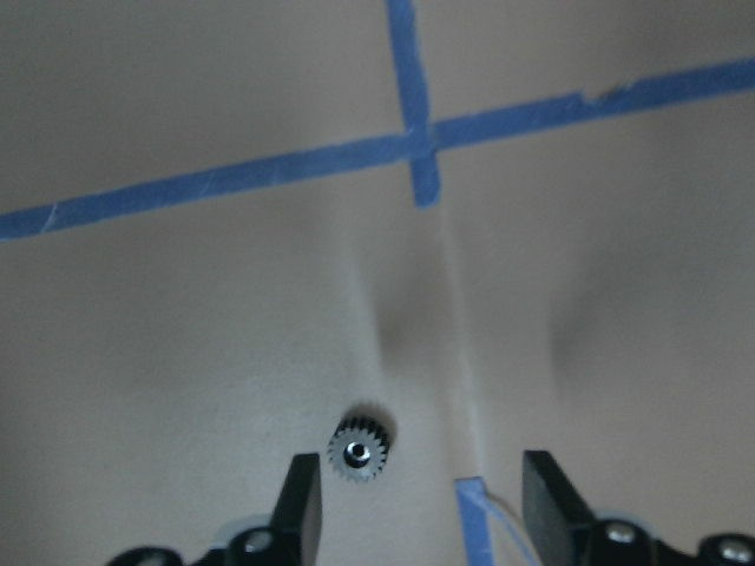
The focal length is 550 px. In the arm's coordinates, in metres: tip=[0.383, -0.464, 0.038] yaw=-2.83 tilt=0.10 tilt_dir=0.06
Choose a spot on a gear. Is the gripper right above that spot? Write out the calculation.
Gear: pixel (358, 452)
Spot straight below the gripper: (423, 424)
Offset right in the picture: about -0.025 m
Offset up in the picture: about -0.011 m
Picture right, in the arm's axes = (cos(yaw), sin(yaw)) = (cos(-2.83), sin(-2.83)) = (-0.952, -0.307)
Picture up, in the arm's axes = (-sin(yaw), cos(yaw)) = (0.307, -0.952)
Move = offset right * picture right + offset up * picture up = -0.025 * (-0.952, -0.307) + (-0.011) * (0.307, -0.952) = (0.020, 0.018) m
Goal = tip + move = (0.383, -0.464) + (0.020, 0.018) = (0.403, -0.446) m
Length of the move = sqrt(0.020^2 + 0.018^2) = 0.027 m
Lined up (within 0.02 m)? 0.027 >= 0.02, so no
